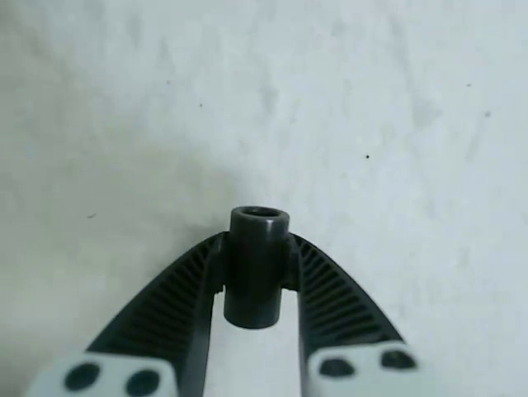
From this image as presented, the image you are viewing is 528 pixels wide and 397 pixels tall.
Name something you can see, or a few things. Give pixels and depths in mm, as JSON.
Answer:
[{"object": "smooth black tubular sleeve", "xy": [257, 285], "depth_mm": 120}]

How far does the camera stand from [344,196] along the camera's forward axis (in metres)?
0.149

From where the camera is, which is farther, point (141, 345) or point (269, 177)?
point (269, 177)

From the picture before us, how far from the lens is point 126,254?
5.53 inches

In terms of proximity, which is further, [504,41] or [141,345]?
[504,41]

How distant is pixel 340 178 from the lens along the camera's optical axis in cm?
14.8

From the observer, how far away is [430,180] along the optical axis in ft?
0.500

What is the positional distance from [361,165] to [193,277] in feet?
0.261

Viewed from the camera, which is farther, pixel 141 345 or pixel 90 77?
pixel 90 77

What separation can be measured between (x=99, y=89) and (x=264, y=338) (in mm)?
114

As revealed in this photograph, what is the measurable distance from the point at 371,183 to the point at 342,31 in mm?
59

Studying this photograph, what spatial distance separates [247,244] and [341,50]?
0.269 ft

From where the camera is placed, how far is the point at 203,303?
3.97 inches

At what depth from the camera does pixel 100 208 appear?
0.137 m

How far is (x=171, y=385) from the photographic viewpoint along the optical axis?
0.237 ft

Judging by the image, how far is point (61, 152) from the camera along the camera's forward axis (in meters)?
0.133

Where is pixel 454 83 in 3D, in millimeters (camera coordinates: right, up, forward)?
(72, 46, 149)

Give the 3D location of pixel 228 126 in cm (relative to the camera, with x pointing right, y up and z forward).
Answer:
(-1.7, 2.7, 14.0)
